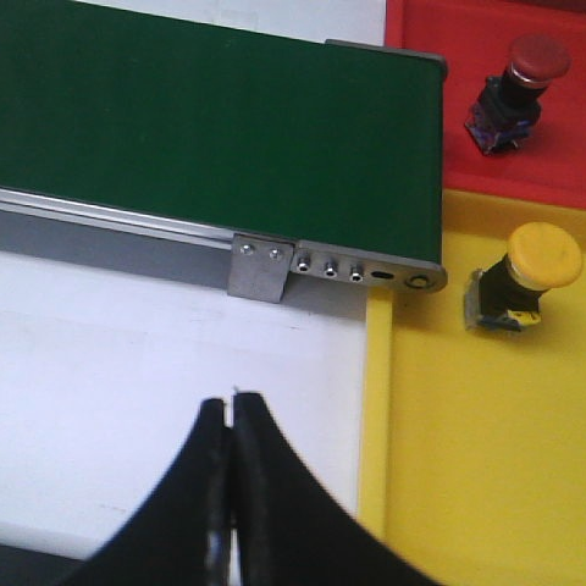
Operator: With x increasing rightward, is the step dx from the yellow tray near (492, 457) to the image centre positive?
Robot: No
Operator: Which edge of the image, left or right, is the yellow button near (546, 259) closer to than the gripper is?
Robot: Right
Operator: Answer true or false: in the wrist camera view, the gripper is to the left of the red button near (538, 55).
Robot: True
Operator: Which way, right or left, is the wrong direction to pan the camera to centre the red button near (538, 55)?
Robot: Left
